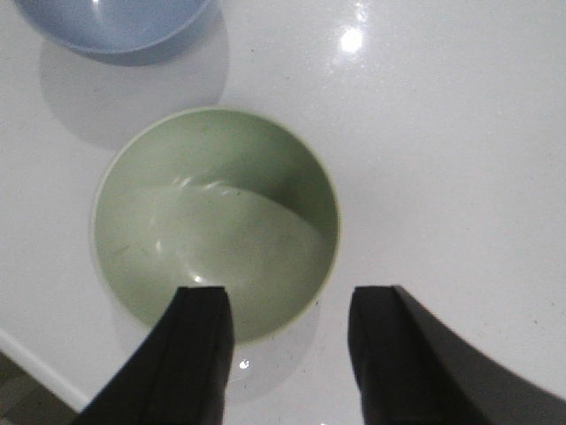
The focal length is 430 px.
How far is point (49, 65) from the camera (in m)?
0.315
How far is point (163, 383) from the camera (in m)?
0.078
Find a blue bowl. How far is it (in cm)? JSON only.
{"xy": [104, 27], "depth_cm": 31.9}
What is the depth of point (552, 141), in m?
0.298
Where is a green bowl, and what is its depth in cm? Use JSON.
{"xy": [215, 199], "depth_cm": 29.4}
